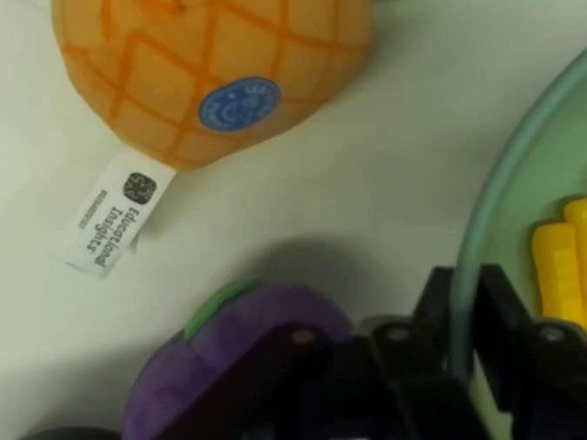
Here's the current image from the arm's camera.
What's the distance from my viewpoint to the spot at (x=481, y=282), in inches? 6.0
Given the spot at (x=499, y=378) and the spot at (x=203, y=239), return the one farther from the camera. spot at (x=203, y=239)
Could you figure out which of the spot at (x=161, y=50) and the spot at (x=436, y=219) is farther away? spot at (x=436, y=219)
